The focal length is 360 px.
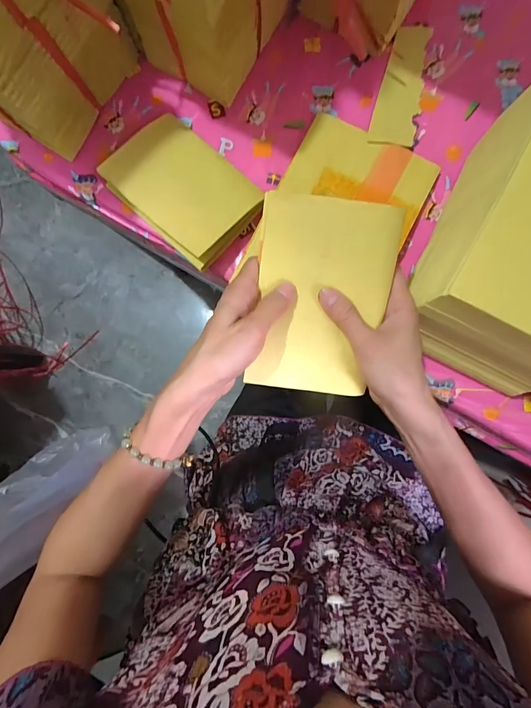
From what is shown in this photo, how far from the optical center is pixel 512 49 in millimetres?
438

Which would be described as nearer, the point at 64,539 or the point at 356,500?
the point at 64,539

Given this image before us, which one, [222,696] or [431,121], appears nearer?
[222,696]

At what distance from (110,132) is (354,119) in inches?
11.86

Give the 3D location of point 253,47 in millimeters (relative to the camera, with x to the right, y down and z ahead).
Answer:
(-14, -362, 427)

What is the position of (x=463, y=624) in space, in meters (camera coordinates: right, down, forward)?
(0.159, 0.216, 0.289)

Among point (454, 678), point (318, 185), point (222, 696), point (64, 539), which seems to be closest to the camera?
point (222, 696)

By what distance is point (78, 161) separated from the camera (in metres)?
0.45

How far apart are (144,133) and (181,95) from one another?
0.279ft

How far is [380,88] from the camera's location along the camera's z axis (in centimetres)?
44.0

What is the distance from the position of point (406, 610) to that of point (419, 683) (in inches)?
1.91

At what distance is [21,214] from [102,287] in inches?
14.65

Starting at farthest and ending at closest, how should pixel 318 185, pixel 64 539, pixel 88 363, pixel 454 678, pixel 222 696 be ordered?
pixel 88 363 → pixel 318 185 → pixel 64 539 → pixel 454 678 → pixel 222 696

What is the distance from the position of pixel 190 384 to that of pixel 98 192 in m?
0.32

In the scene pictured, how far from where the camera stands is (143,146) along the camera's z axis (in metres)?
0.41

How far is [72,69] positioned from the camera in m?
0.39

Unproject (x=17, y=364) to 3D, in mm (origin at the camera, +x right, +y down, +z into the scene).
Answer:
(-756, 32, 1102)

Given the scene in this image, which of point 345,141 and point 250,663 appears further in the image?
point 345,141

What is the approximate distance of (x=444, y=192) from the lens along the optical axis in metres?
0.43

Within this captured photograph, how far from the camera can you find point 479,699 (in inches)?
7.85

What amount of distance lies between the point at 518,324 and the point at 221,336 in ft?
0.72

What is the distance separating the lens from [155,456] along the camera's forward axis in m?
0.30

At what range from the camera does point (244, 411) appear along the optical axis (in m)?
0.65
